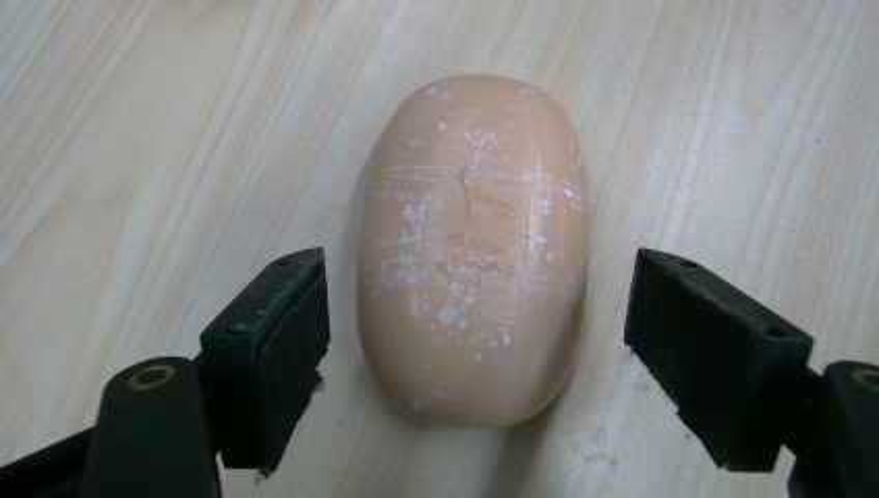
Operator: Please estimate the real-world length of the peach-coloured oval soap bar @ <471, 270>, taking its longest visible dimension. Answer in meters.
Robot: 0.089
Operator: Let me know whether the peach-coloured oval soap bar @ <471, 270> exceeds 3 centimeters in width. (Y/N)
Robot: Y.
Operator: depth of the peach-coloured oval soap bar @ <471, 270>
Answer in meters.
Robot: 0.104
